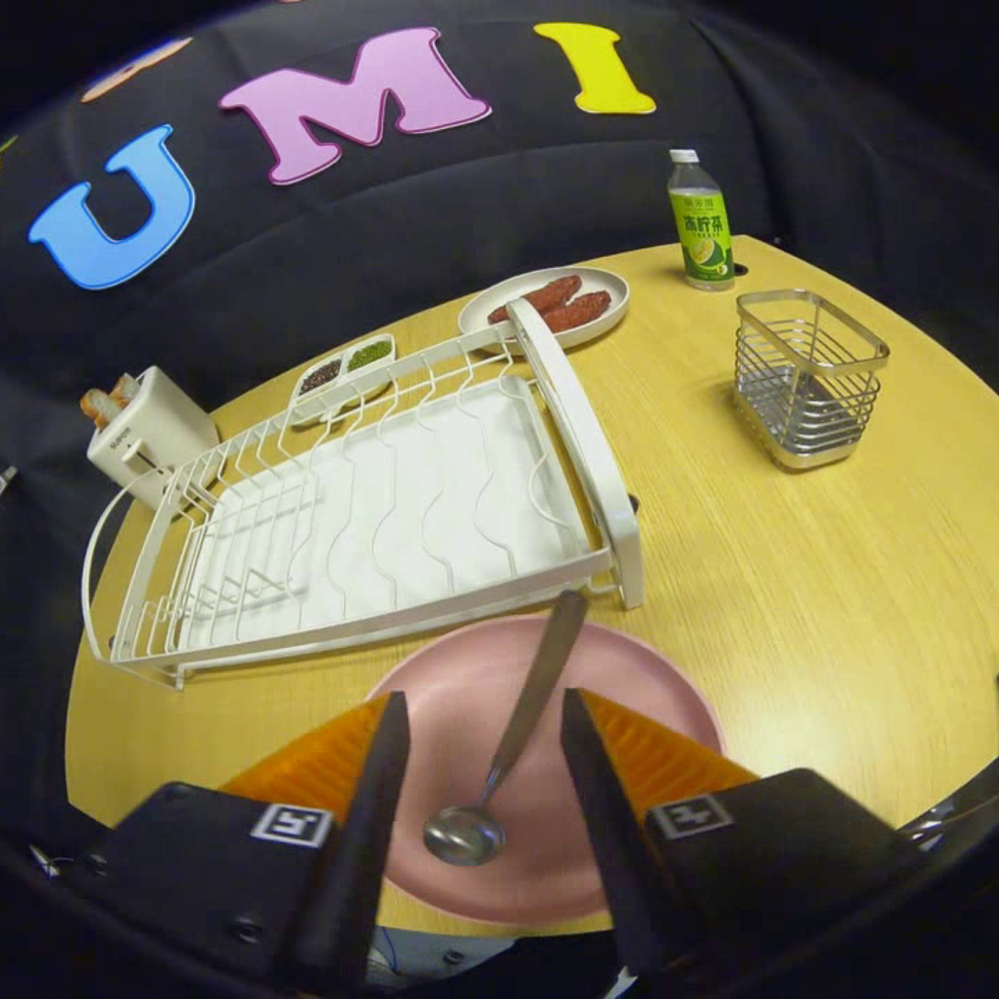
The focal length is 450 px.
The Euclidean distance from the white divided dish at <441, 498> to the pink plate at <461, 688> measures 170 mm.
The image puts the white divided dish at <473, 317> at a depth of 508 mm.
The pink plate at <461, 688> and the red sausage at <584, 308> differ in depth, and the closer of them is the pink plate.
